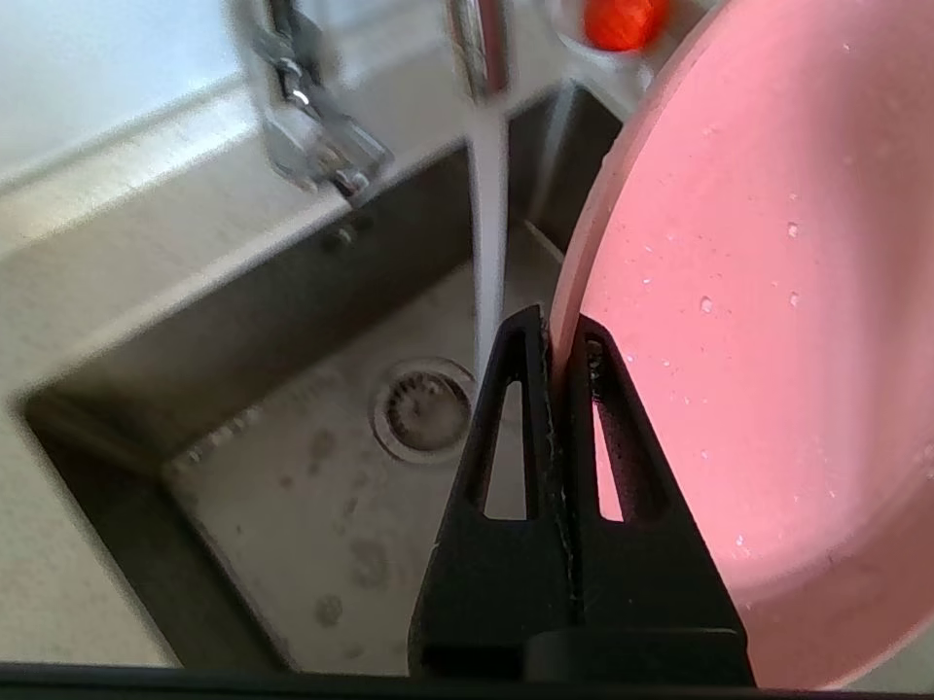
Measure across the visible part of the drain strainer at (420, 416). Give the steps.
Real span: about 11.1 cm
Edge pixels: (412, 462), (431, 358)
Apparent span = sqrt((431 - 412)^2 + (462 - 358)^2) = 106 px
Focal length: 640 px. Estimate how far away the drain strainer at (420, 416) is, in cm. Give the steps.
Depth = focal length * real span / apparent span = 640 * 11.1 / 106 = 67.0 cm
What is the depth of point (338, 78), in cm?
51.9
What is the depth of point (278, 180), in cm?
48.6
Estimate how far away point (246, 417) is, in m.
0.622
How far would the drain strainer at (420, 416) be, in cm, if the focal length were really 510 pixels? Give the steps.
Depth = focal length * real span / apparent span = 510 * 11.1 / 106 = 53.4 cm
